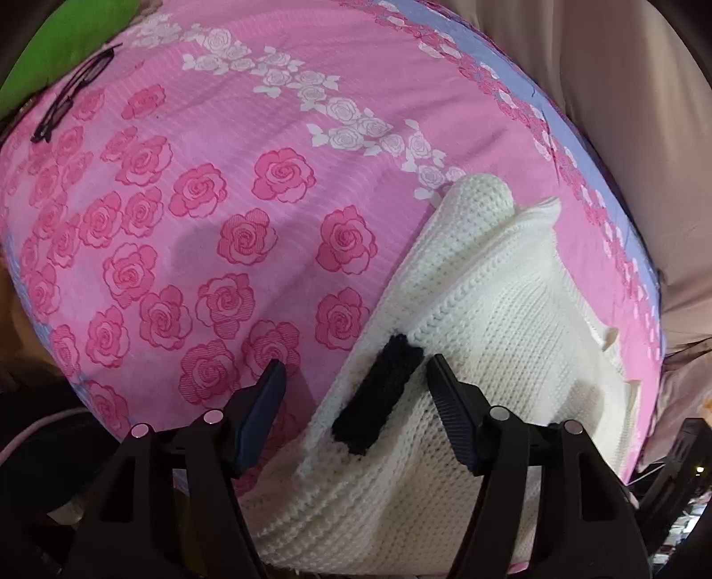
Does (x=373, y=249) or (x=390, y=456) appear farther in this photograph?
(x=373, y=249)

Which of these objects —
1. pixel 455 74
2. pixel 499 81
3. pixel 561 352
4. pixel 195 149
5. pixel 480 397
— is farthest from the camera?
pixel 499 81

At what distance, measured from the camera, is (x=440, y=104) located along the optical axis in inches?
7.91

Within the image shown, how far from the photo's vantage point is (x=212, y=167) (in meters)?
0.128

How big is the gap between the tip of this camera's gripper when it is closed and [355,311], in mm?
25

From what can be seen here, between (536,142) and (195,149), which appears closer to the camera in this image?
(195,149)

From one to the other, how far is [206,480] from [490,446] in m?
0.077

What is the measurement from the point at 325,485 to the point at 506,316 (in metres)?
0.129

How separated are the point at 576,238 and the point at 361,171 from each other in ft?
0.904

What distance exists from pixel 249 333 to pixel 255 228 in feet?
0.173

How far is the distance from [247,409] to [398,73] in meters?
0.280

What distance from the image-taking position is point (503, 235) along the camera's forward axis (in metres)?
0.124

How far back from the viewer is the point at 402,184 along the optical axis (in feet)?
0.536

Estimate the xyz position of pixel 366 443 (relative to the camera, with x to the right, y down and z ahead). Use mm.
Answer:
(5, 62, 98)

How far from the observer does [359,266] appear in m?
0.144

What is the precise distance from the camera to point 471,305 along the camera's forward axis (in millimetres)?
123

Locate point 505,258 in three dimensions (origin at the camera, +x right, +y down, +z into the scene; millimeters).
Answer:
(78, -16, 125)

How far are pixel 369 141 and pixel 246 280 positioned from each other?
11.9 centimetres

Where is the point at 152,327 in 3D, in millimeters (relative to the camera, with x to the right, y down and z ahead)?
(-98, 18, 105)

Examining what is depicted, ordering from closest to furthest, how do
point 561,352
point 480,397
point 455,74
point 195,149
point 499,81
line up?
1. point 480,397
2. point 195,149
3. point 561,352
4. point 455,74
5. point 499,81

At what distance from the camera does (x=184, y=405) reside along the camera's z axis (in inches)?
4.04

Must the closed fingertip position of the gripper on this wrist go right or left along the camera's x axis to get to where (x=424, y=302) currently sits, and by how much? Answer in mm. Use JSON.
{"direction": "right", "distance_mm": 31}

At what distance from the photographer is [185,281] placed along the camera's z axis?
0.114m

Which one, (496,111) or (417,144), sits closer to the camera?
(417,144)

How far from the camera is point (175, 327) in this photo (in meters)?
0.109

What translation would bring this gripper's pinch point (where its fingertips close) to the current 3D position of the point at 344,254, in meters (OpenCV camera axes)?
(-0.005, -0.053, 0.012)

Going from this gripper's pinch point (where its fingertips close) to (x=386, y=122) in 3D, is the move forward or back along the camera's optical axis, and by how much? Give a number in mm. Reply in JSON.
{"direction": "forward", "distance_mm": 42}
